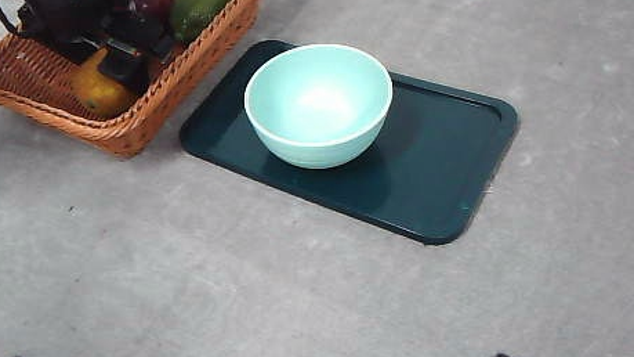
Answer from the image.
The wicker basket at [21, 76] is the destination. Which way should the bowl at [319, 100] be pushed: left or right? left
Is the bowl at [319, 100] narrow enough for a parallel gripper with a 27 cm stroke? yes
